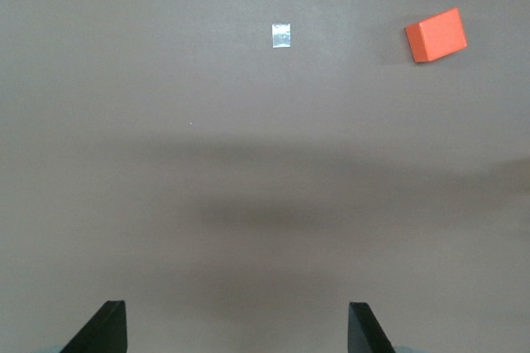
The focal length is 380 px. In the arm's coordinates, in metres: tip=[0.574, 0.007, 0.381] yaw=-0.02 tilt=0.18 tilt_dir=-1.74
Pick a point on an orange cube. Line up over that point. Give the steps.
Orange cube: at (437, 36)
Where the gripper would land: (261, 141)
Gap right in the picture ≈ 0.217 m
Gap up in the picture ≈ 0.135 m
Picture right, in the arm's axes = (cos(yaw), sin(yaw)) = (cos(-0.02), sin(-0.02)) = (1.000, -0.020)
Picture up, in the arm's axes = (-sin(yaw), cos(yaw)) = (0.020, 1.000)
Move = gap right × picture right + gap up × picture up = 0.217 × (1.000, -0.020) + 0.135 × (0.020, 1.000) = (0.220, 0.131) m
Target = tip + move = (0.574, 0.007) + (0.220, 0.131) = (0.794, 0.138) m
Distance to move = √(0.220² + 0.131²) = 0.256 m
Already lined up (within 0.02 m)? 0.256 ≥ 0.02, so no
